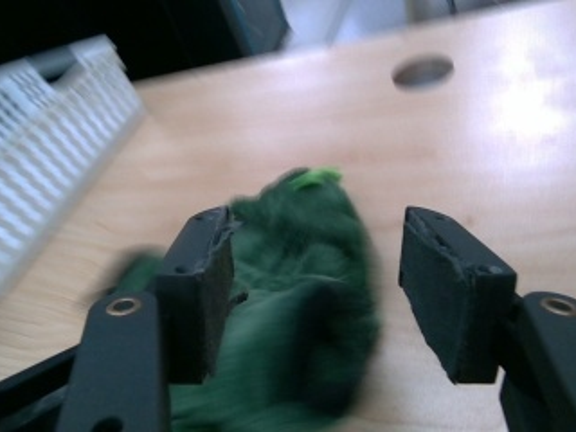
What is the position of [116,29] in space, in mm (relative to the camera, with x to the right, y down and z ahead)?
(-509, -552, 1146)

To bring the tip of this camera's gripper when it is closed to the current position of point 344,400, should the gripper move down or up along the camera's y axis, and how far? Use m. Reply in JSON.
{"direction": "down", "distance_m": 0.075}

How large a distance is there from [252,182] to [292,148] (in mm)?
45

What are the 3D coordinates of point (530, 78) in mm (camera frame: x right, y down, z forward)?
(174, -99, 281)

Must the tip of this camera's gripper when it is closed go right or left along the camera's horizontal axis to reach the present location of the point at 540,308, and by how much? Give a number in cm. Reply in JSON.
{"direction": "right", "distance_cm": 3.1}

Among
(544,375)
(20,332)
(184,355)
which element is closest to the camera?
(544,375)

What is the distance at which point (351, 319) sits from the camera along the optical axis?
189mm

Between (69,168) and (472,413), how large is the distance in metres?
0.38

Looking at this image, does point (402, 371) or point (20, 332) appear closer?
point (402, 371)

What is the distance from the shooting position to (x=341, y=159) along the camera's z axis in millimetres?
293

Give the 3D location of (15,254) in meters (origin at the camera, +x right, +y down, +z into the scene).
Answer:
(-0.236, 0.033, 0.333)

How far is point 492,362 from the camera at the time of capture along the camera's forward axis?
0.07m

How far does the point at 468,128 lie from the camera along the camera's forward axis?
0.27 metres

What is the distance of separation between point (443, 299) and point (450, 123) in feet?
0.78

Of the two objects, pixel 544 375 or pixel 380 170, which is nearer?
pixel 544 375

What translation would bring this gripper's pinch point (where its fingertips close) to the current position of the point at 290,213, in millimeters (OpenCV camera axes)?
(-6, -10, 132)

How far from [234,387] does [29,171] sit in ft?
0.96

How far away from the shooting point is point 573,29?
30.0 cm

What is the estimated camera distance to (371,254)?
0.747 ft

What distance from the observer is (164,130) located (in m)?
0.43

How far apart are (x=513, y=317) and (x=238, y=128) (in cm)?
33.6

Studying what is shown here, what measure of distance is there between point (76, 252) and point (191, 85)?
253 mm

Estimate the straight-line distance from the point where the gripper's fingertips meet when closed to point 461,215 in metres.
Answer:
0.15

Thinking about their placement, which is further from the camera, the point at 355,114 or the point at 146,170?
the point at 146,170

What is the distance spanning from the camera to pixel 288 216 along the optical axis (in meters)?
0.24

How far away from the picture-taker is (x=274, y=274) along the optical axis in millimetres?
222

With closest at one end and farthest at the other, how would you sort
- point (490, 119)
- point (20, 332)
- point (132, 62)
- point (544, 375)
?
point (544, 375) → point (490, 119) → point (20, 332) → point (132, 62)
